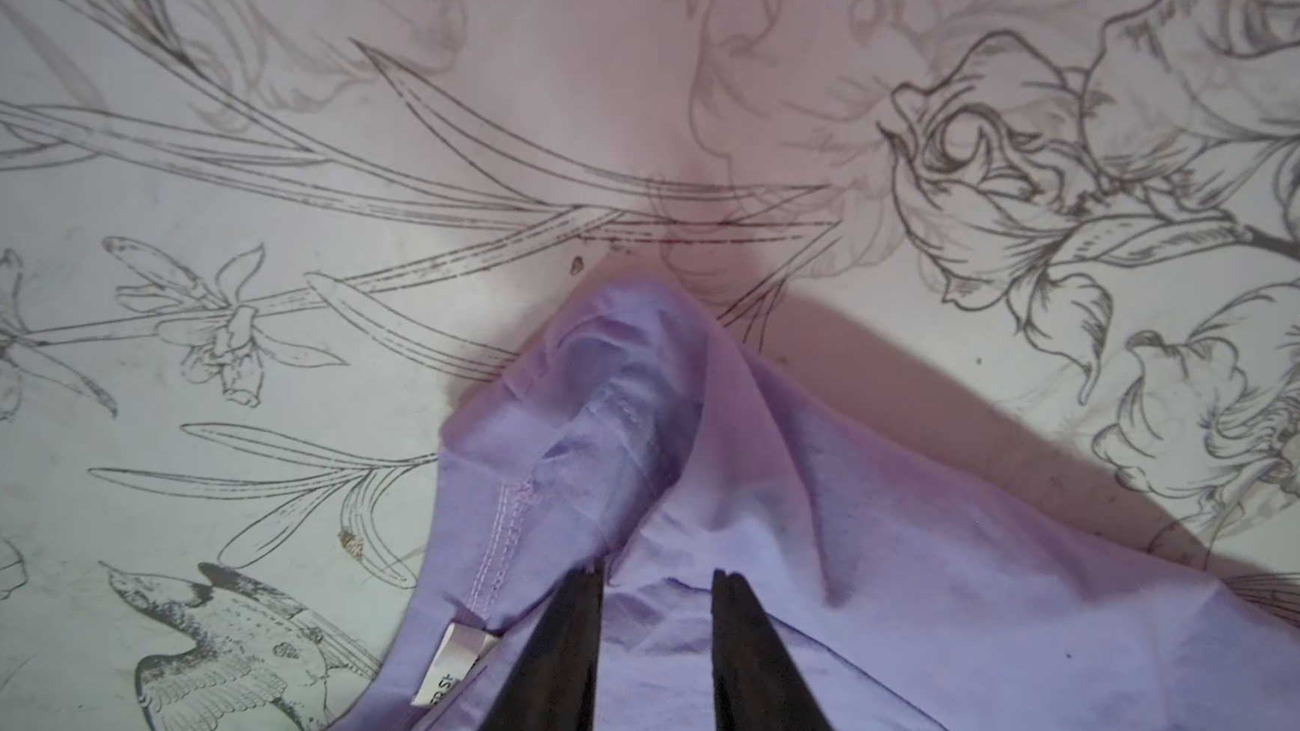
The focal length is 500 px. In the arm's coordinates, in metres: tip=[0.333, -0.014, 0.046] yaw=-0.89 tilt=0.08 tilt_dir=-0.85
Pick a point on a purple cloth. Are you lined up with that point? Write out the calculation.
Purple cloth: at (629, 460)
Spot straight below the gripper: (649, 470)
Error right in the picture ≈ -0.004 m
Error up in the picture ≈ 0.003 m
Picture right, in the arm's axes = (cos(yaw), sin(yaw)) = (cos(-0.89), sin(-0.89)) = (0.629, -0.777)
Picture up, in the arm's axes = (-sin(yaw), cos(yaw)) = (0.777, 0.629)
Move = error right * picture right + error up * picture up = -0.004 * (0.629, -0.777) + 0.003 * (0.777, 0.629) = (0.000, 0.005) m
Target = tip + move = (0.333, -0.014) + (0.000, 0.005) = (0.333, -0.009) m
Distance to move = sqrt(0.000^2 + 0.005^2) = 0.005 m
Lined up (within 0.02 m)? 0.005 < 0.02, so yes
